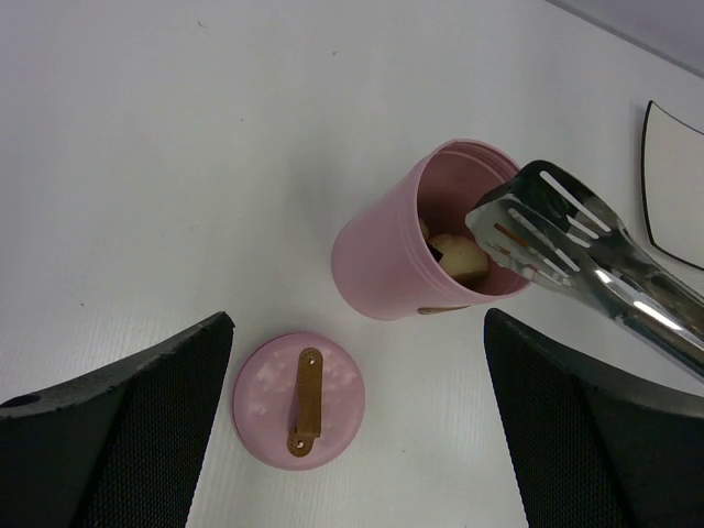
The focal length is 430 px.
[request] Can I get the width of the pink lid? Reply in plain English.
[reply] The estimated width of the pink lid is 10.5 cm.
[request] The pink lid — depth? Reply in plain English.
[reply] The pink lid lies at roughly 32.8 cm from the camera.
